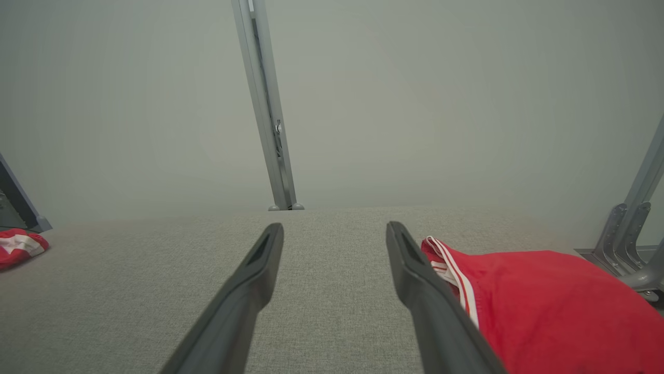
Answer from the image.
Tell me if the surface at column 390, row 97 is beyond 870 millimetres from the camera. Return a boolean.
false

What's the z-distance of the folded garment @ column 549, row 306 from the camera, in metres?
0.235 metres

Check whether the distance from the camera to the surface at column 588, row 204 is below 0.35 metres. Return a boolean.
false

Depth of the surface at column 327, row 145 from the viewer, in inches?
29.2 inches

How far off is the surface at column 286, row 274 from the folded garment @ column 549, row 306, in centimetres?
28.4 centimetres

